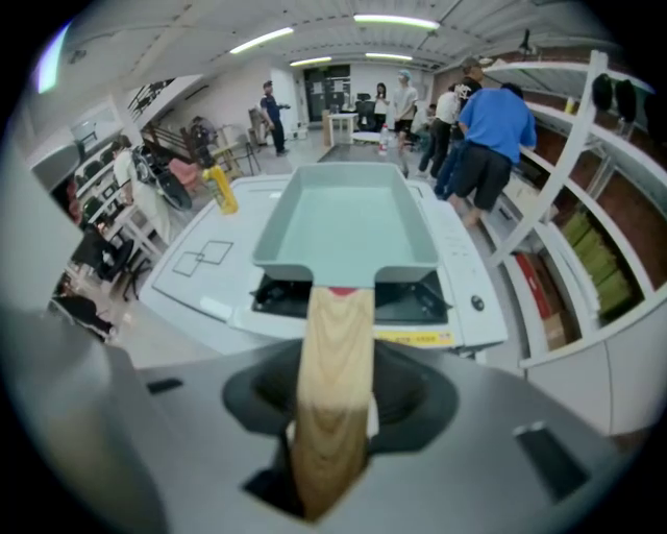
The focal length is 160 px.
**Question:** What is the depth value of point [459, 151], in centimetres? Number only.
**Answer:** 116.9

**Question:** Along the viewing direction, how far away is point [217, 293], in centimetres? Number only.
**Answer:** 25.8

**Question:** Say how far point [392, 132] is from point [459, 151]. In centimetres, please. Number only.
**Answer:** 480.4

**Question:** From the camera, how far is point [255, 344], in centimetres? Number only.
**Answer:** 20.5

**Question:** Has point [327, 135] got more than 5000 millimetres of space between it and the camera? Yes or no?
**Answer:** no

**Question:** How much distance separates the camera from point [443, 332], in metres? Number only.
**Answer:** 0.130

